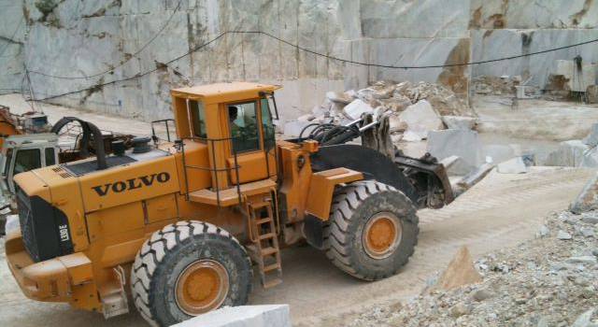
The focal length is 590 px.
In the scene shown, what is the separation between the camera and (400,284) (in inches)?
267

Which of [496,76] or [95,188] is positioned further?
[496,76]

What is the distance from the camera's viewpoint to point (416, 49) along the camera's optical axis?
2022 centimetres

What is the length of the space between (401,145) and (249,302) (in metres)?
10.1

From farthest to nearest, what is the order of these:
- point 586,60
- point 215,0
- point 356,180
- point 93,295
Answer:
1. point 586,60
2. point 215,0
3. point 356,180
4. point 93,295

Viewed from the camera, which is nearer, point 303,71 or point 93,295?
point 93,295

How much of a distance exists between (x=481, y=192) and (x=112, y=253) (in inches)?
268

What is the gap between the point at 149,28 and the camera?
19.1 metres

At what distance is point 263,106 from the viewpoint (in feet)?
21.2

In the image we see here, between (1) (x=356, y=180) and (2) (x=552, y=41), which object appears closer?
(1) (x=356, y=180)

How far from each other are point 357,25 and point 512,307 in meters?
16.6

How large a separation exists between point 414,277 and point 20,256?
4.40 m

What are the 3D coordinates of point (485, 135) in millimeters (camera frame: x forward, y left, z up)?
(18312, -5831, 862)

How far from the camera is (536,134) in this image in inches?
726

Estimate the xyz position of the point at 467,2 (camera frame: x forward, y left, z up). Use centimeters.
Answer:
(1989, -573, 548)

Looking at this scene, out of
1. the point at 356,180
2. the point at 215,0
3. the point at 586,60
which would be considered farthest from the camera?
the point at 586,60

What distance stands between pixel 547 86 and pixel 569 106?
10.5ft

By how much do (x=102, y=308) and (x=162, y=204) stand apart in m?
1.19

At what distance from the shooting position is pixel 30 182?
19.1 feet

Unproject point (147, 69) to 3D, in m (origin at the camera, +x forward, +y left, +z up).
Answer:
(19.53, 5.07, 3.13)

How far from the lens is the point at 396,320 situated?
496 centimetres

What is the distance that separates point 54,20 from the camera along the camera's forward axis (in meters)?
22.7

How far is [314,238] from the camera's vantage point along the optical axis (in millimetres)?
6875
